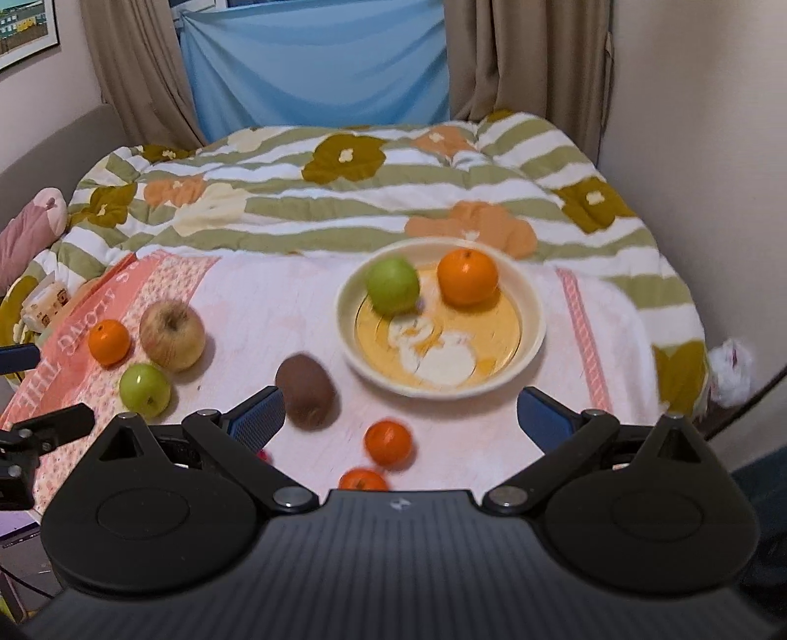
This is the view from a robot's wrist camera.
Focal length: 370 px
Input: How about the plate seen at column 441, row 352, does it exceed 90 mm across?
A: No B: Yes
Output: B
Input: The cloth seen at column 323, row 63 is how far from the camera?
A: 2102 mm B: 1256 mm
Output: B
Input: So how far is the plate seen at column 441, row 352 from the bowl seen at column 424, row 252?
A: 81 mm B: 125 mm
Output: B
Input: Which is farther out, the bowl seen at column 424, row 252 or the green apple seen at column 146, row 390?
A: the green apple B: the bowl
Output: B
Input: Before I do anything, I need to know how wide the bowl seen at column 424, row 252 is.
A: 327 mm B: 192 mm
Output: B
